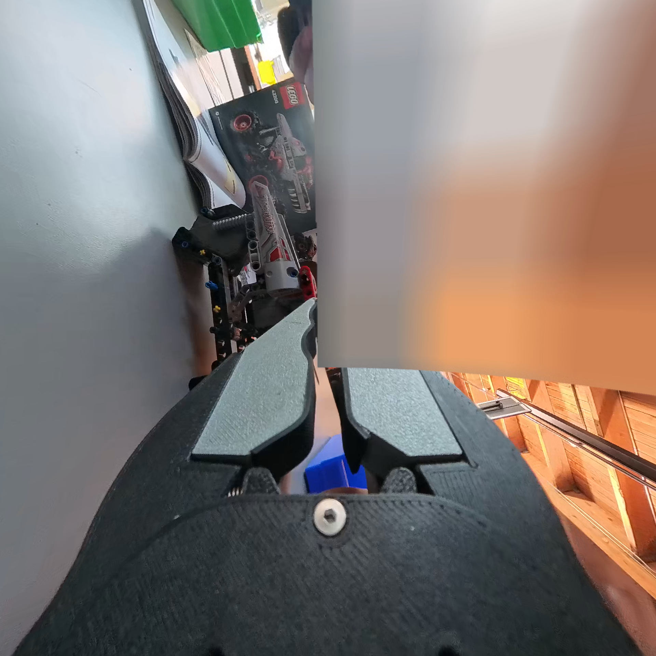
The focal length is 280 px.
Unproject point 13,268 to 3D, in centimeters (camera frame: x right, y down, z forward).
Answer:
(-11.3, -2.1, 9.9)

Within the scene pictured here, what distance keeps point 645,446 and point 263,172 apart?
462.3 cm

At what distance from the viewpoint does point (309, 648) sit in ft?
0.12

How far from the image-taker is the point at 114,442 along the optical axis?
0.383 ft

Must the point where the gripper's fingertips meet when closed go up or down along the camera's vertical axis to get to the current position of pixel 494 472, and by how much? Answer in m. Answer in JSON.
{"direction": "down", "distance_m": 0.046}

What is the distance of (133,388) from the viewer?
0.438ft

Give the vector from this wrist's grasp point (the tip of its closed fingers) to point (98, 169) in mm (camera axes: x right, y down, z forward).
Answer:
(-127, -74, 1)

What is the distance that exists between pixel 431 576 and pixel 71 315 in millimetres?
149

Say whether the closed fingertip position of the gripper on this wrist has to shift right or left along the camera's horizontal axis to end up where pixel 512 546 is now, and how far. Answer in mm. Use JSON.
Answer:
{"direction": "right", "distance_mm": 32}

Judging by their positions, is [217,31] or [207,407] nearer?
[207,407]

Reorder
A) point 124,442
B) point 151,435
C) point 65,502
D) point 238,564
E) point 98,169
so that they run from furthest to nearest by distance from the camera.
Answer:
point 98,169
point 124,442
point 65,502
point 151,435
point 238,564

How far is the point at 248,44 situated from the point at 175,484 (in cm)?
69.3

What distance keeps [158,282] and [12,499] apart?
0.12 m

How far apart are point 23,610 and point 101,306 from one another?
106 millimetres

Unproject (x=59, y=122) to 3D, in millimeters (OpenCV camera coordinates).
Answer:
(-133, -102, 136)

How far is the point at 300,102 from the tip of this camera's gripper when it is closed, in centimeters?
37.6

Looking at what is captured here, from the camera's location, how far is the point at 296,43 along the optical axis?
0.22m

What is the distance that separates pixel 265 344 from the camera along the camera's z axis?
0.10m

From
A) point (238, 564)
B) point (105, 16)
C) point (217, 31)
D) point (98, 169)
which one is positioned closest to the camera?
point (238, 564)

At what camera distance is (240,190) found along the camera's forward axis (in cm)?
36.8

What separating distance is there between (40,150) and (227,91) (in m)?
0.61

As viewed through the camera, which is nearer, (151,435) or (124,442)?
(151,435)

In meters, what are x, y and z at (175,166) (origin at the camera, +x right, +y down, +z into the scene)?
(-0.136, -0.144, 0.245)

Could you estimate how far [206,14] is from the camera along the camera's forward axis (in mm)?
408

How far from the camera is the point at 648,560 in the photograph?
3207mm

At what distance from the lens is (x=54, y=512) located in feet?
0.29

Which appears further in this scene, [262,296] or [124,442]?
[262,296]
